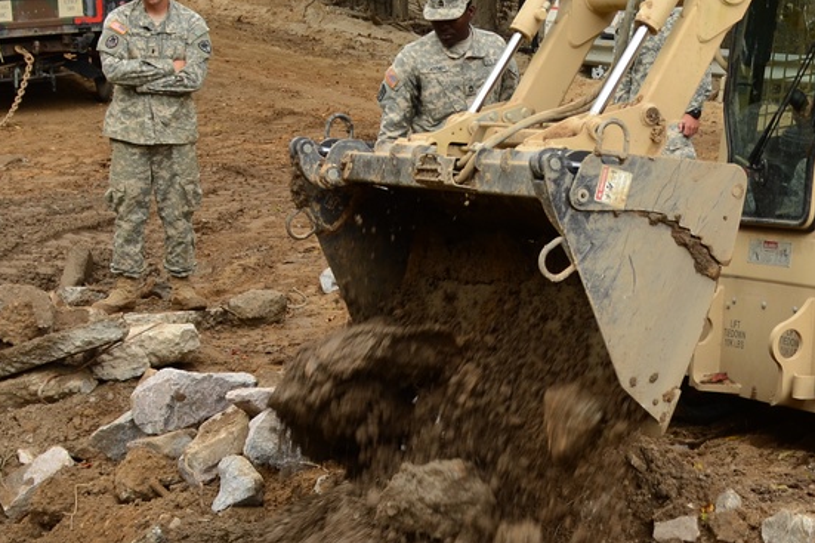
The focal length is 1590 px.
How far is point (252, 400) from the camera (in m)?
6.707
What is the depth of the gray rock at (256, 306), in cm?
858.6
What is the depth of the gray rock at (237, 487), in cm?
624.6
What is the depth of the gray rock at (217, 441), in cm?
650.4
